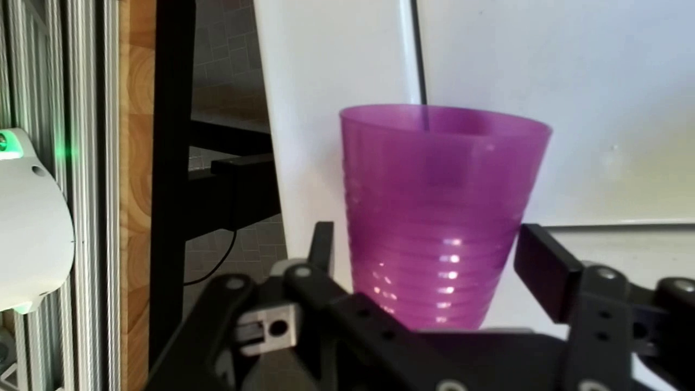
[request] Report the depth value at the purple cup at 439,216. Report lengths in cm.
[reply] 13.3 cm.
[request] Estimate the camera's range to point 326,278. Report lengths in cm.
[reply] 11.6 cm.
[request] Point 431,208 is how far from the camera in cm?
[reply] 13.2 cm.
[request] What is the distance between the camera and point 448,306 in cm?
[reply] 14.9 cm.
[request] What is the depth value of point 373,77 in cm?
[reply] 19.3 cm.
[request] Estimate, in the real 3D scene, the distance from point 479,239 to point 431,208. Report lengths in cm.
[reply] 2.3 cm.
